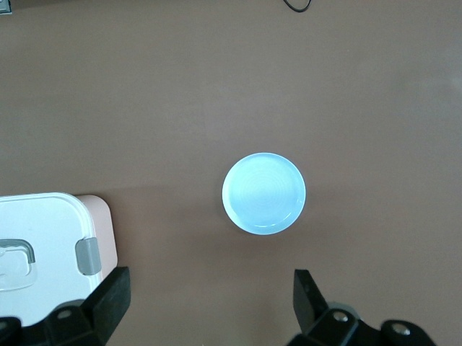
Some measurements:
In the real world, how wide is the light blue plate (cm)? 18 centimeters
